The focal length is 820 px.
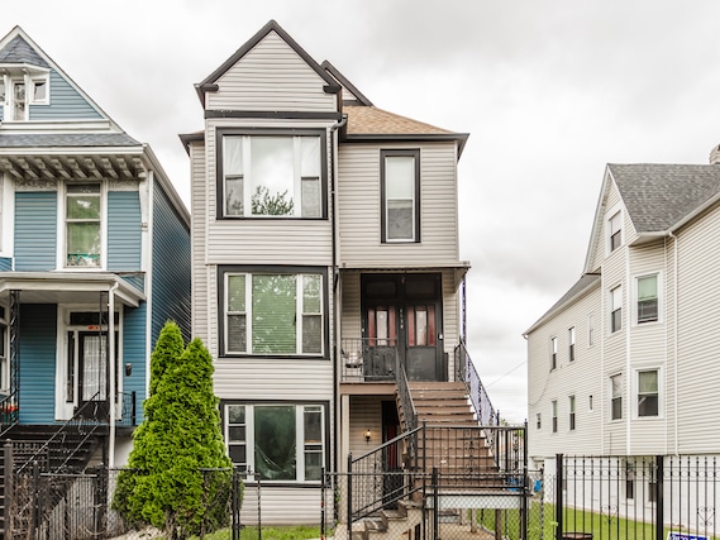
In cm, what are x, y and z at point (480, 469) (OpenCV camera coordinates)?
(212, 353, 1456)

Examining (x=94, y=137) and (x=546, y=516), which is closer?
(x=94, y=137)

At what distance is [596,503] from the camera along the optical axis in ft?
95.7

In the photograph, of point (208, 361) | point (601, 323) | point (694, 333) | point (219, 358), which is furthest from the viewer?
point (601, 323)

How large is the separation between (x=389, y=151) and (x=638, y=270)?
854cm

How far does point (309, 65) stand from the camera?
17.9m

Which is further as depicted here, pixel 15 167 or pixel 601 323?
pixel 601 323

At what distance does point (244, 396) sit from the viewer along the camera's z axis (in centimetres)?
1708

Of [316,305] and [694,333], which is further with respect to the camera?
[694,333]

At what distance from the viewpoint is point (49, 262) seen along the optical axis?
18.0 m

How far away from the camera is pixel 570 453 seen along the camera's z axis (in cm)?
3156

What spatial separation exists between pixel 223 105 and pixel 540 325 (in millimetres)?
22500

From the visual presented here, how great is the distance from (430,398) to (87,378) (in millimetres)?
7590

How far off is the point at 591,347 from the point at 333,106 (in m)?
14.6

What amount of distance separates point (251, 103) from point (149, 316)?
518 centimetres

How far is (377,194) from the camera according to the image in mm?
19350

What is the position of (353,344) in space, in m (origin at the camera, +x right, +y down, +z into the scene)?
(-0.15, 1.75, 19.34)

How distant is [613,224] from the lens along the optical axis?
81.9 feet

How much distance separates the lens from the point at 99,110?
18605mm

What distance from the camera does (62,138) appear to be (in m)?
18.2

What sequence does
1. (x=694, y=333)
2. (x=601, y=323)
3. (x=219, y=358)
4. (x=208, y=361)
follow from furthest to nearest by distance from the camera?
(x=601, y=323) → (x=694, y=333) → (x=219, y=358) → (x=208, y=361)

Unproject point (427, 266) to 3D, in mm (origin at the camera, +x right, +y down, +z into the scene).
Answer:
(1537, -87, 18910)

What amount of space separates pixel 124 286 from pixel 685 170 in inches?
673
